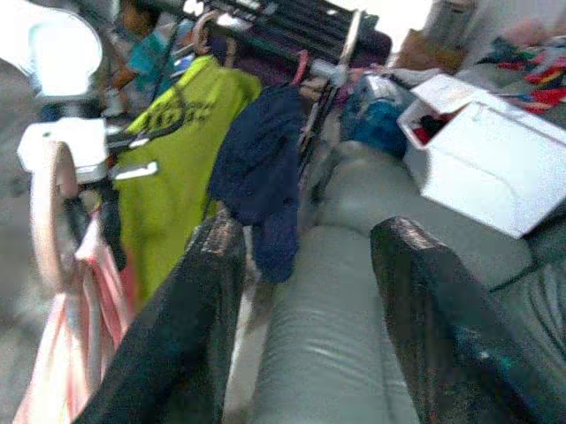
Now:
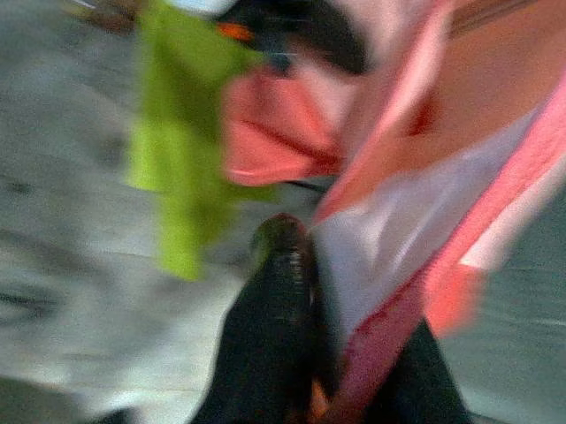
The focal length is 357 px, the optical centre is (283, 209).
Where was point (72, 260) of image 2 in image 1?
[17, 310]
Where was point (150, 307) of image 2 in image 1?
hidden
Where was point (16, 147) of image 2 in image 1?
out of view
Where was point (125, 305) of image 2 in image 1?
hidden
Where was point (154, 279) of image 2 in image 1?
hidden
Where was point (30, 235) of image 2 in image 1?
out of view
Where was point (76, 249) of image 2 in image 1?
[23, 301]
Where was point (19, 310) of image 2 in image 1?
out of view
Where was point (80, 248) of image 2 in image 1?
[26, 300]
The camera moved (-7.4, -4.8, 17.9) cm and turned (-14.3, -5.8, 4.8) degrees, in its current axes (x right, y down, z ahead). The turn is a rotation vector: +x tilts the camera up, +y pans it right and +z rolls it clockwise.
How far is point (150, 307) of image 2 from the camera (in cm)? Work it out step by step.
Match in image 1: hidden, so can't triangulate
Depth ≈ 80.9 cm
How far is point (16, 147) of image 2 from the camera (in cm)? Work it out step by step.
Match in image 1: out of view, so can't triangulate
Depth ≈ 96.5 cm
